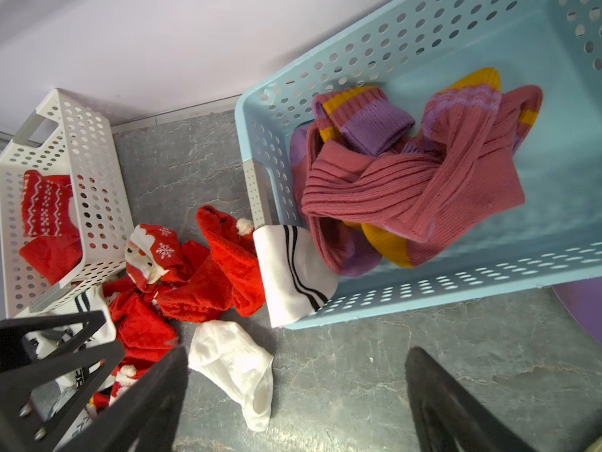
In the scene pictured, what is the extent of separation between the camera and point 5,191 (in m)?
0.434

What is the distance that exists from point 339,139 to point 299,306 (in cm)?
14.4

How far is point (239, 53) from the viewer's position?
277 millimetres

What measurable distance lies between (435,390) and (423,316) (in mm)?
190

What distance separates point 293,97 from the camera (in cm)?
26.3

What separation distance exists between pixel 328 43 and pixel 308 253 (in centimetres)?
17.6

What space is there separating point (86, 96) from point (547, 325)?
0.630m

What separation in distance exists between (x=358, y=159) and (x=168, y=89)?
30.2 centimetres

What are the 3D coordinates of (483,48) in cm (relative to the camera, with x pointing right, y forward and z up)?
(17.0, 23.9, 15.4)

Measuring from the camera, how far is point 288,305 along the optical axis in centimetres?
20.5

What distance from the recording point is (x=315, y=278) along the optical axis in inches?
9.49

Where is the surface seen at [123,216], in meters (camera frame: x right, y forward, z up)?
(-0.284, 0.400, 0.015)

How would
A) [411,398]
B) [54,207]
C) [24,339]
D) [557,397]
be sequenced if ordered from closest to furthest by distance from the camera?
[411,398], [557,397], [24,339], [54,207]

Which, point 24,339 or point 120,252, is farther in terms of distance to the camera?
point 120,252

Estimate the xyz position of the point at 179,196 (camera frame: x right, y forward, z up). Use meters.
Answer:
(-0.185, 0.380, 0.042)

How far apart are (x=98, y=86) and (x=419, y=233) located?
18.40 inches

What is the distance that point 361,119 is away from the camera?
0.782ft

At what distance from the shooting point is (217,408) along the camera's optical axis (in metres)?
0.320

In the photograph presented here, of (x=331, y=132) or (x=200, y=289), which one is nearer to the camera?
(x=331, y=132)

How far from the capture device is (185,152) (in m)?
0.384

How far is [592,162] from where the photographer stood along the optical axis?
20.8 cm

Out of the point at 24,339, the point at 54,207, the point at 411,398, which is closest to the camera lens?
the point at 411,398

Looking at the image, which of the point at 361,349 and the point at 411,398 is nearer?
the point at 411,398
